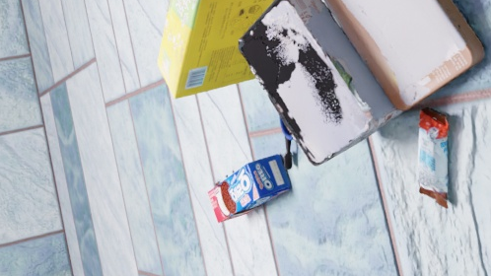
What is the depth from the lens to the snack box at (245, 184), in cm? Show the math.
Opposite edges: (210, 203), (288, 167)
Actual size parallel to the image plane ≈ 13.2 cm
Apparent size = sqrt((288 - 210)^2 + (203 - 167)^2) = 86 px
Focal length ≈ 900 px
Depth = focal length * actual size / apparent size = 900 * 13.2 / 86 = 138.1 cm
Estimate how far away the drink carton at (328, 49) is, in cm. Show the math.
Opposite edges: (311, 20), (353, 92)
Actual size parallel to the image plane ≈ 10.0 cm
Apparent size = sqrt((353 - 311)^2 + (92 - 20)^2) = 83 px
Depth = focal length * actual size / apparent size = 900 * 10.0 / 83 = 108.4 cm
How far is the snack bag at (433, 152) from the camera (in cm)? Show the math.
Opposite edges: (433, 109), (433, 199)
Actual size parallel to the image plane ≈ 9.3 cm
Apparent size = 199 - 109 = 90 px
Depth = focal length * actual size / apparent size = 900 * 9.3 / 90 = 93.0 cm
